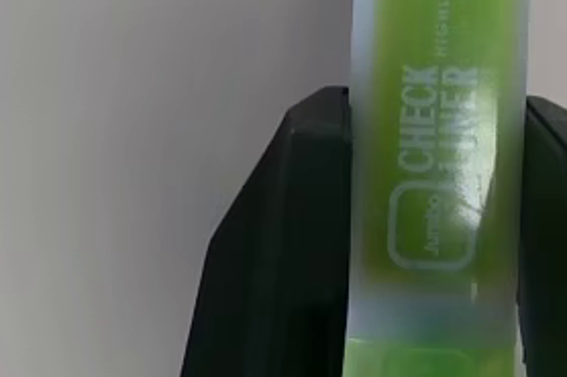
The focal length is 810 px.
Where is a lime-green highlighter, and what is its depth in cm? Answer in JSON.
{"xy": [439, 37], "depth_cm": 10.9}
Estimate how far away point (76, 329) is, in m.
0.148
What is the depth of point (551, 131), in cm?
10.5
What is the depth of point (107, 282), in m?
0.149
